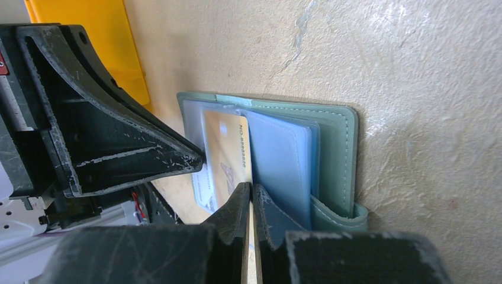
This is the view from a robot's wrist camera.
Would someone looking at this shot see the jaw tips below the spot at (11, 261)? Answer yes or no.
No.

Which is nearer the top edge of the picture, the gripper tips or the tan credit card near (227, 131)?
The tan credit card near (227, 131).

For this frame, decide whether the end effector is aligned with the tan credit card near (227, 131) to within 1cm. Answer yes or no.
No.

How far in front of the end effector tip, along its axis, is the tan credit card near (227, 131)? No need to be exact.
3cm.

